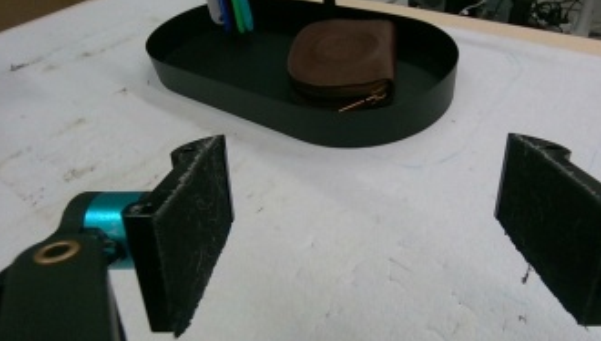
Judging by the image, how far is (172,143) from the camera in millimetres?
304

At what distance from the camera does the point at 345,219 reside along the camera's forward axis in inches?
8.68

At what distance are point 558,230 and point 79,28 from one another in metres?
0.595

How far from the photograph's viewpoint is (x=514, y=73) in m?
0.304

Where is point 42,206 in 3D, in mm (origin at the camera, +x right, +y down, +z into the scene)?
(-168, 24, 272)

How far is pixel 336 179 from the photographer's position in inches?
9.69

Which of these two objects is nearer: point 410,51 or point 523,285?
point 523,285

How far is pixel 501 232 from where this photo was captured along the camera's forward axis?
196mm

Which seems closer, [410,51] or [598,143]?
[598,143]

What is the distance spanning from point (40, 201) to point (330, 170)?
0.195 meters

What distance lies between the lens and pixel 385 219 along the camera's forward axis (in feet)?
0.707

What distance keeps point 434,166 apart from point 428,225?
1.87 inches

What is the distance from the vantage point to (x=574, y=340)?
0.494 feet

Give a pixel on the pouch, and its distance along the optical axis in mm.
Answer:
[343,61], 298 mm

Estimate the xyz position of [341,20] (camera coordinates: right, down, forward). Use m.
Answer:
(0.037, -0.133, 0.354)

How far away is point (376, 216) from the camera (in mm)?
219

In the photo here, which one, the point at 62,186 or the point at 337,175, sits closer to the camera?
the point at 337,175

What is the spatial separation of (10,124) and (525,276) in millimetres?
413
